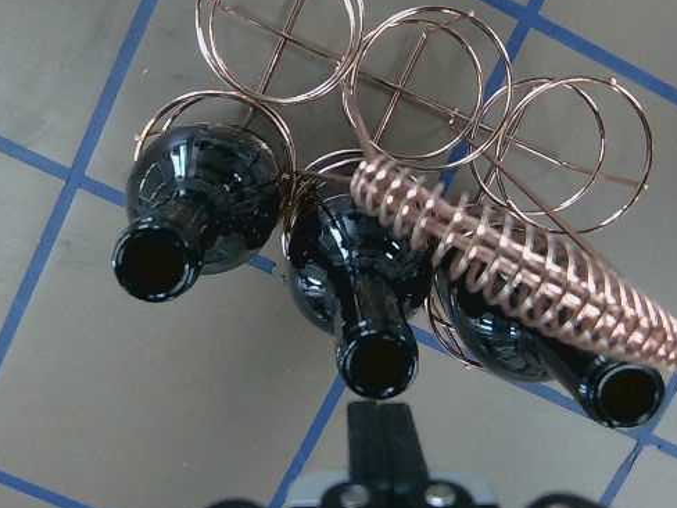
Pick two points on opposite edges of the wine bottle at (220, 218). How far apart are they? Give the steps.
Actual span ≈ 6.7 cm
Edge pixels: (127, 201), (271, 228)
Span in pixels = √((271 - 127)² + (228 - 201)²) = 147 px
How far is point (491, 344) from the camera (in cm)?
30.0
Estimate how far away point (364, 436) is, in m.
0.139
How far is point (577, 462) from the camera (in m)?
0.505
